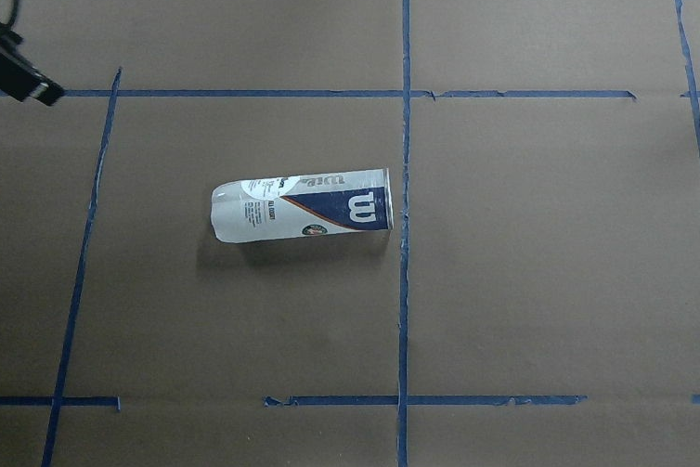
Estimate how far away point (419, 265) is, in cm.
81.5
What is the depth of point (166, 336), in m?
0.779
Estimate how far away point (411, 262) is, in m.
0.816
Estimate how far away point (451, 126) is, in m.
0.886
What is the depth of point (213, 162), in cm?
86.0
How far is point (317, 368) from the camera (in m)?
0.767
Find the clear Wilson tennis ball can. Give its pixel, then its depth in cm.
(299, 204), 76.2 cm
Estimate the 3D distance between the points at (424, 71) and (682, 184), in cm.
37.8
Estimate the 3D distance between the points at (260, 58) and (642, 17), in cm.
55.3
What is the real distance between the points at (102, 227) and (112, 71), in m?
0.226
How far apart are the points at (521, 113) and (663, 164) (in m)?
0.199
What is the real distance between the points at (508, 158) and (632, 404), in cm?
33.4
